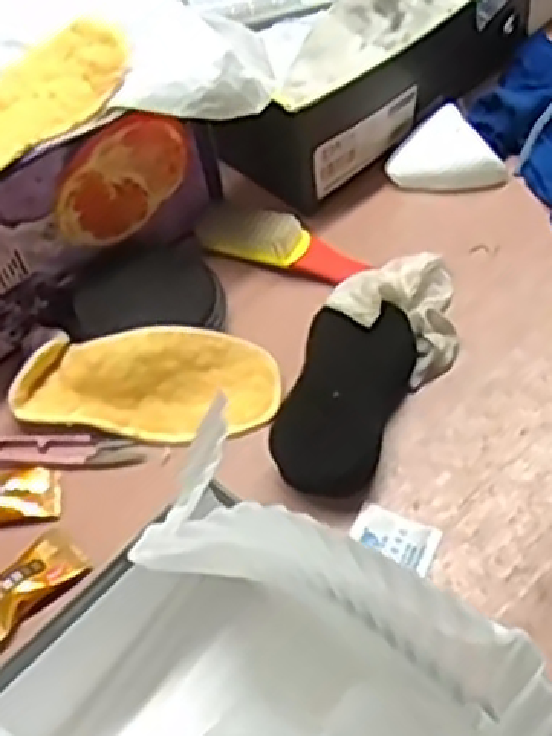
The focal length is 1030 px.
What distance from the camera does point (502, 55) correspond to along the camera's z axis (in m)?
0.76

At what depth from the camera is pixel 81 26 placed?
2.054 ft

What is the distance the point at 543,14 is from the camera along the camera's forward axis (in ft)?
2.86

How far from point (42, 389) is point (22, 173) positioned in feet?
0.45

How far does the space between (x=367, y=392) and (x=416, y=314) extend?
0.06 m

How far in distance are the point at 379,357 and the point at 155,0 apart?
0.26m

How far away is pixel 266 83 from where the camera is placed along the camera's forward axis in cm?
64.9

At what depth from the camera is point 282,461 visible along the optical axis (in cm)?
61.1

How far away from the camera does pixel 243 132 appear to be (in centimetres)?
71.4

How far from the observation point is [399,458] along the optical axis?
616mm

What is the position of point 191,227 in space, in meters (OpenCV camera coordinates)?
(-0.058, -0.100, 0.728)

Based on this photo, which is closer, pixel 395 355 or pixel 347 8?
pixel 395 355

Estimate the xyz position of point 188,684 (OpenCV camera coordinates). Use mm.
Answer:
(-43, 160, 542)

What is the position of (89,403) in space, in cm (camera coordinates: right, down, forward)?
(-11.3, 2.0, 65.0)

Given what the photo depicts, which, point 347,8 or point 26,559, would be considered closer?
point 26,559

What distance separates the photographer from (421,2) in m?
0.78

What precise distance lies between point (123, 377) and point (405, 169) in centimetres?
25.4

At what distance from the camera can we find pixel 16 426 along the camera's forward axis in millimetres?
658

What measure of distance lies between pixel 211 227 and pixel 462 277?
0.582 ft

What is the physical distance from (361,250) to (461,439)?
17.0 cm
